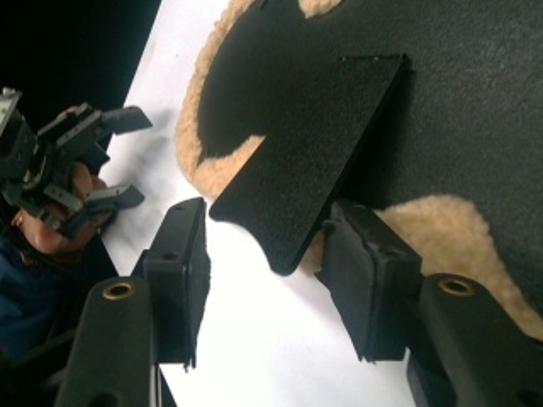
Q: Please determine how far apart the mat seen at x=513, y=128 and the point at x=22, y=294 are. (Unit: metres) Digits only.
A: 0.42
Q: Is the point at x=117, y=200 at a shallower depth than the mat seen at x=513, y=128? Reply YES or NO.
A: NO.
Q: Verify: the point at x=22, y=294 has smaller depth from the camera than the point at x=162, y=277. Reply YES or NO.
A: NO.
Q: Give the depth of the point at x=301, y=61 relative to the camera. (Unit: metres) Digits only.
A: 0.19
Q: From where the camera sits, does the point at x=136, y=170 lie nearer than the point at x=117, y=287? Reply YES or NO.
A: NO.
